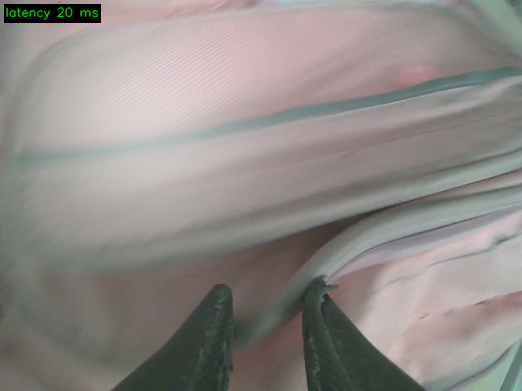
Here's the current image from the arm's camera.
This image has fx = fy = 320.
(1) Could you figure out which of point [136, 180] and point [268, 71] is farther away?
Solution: Point [268, 71].
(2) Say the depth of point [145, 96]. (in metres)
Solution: ~0.160 metres.
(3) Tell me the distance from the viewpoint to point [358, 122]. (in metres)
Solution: ~0.173 metres.
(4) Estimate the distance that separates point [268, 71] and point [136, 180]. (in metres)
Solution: ~0.091 metres.
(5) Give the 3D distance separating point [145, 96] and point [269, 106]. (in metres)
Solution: ~0.063 metres.
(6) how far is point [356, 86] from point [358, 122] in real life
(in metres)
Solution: ~0.023 metres.
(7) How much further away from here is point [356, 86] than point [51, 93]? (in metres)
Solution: ~0.028 metres.
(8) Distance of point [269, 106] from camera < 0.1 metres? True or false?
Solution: False.
